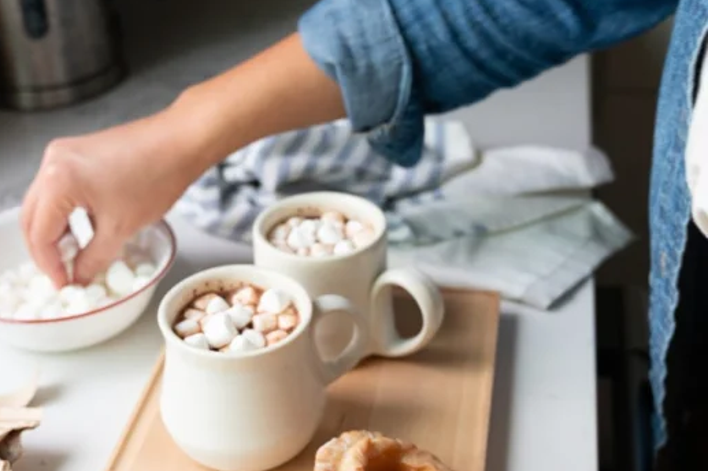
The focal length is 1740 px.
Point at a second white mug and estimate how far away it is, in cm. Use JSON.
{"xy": [352, 274], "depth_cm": 101.9}
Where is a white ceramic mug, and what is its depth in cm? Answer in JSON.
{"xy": [254, 381], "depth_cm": 92.8}
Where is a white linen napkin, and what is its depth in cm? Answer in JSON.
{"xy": [437, 204], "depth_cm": 119.9}
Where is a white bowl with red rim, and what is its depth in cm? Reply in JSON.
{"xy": [13, 252], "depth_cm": 113.3}
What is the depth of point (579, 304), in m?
1.100
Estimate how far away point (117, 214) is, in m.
1.077
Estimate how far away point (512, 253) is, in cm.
114.8
